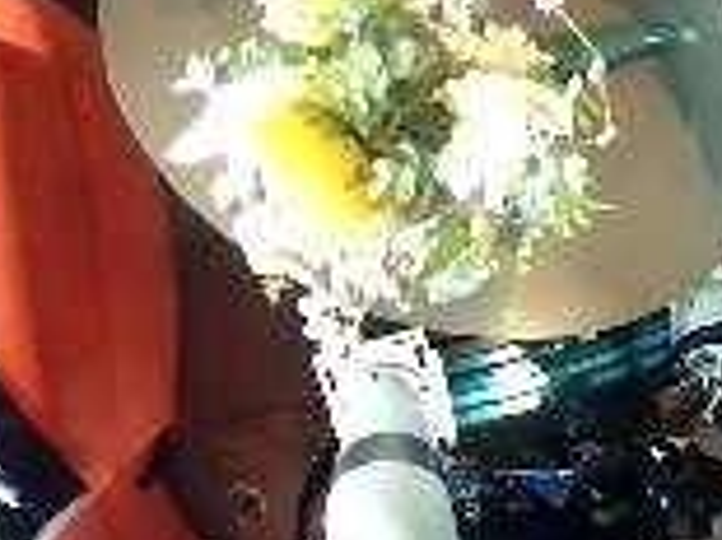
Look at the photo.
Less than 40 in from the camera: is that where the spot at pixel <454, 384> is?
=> yes
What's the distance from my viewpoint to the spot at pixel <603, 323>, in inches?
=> 12.0 in
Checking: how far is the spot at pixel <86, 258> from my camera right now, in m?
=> 0.667 m
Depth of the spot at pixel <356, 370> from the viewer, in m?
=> 0.380 m
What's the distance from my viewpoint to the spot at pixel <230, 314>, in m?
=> 1.068 m
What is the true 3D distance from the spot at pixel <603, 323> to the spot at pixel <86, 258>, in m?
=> 0.953 m
